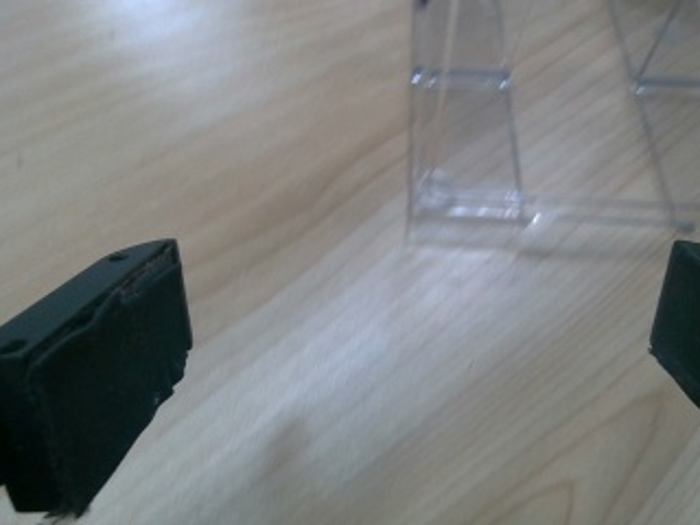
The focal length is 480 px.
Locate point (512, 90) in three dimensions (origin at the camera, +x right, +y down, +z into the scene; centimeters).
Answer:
(7.1, -7.5, 20.0)

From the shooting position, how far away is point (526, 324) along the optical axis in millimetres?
149

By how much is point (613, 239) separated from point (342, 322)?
0.331 feet

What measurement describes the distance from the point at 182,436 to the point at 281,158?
0.342ft

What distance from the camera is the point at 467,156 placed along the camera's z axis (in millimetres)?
184

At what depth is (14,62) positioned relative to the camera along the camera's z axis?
0.728ft

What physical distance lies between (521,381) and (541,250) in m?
0.05

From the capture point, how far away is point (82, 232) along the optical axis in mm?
176

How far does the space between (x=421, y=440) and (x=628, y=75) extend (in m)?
0.18

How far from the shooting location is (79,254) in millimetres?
171

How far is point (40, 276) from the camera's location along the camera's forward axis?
16.8 cm

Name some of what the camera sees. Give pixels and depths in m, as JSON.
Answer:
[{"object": "organizer", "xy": [475, 202], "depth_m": 0.173}]

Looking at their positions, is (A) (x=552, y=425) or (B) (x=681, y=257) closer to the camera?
(B) (x=681, y=257)

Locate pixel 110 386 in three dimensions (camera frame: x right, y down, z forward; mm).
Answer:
(-33, 17, 68)

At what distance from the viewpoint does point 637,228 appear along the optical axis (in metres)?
0.16

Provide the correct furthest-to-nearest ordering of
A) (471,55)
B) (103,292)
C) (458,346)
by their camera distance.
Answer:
1. (471,55)
2. (458,346)
3. (103,292)

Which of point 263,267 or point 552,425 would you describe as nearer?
point 552,425

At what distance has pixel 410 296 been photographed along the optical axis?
15.6 centimetres
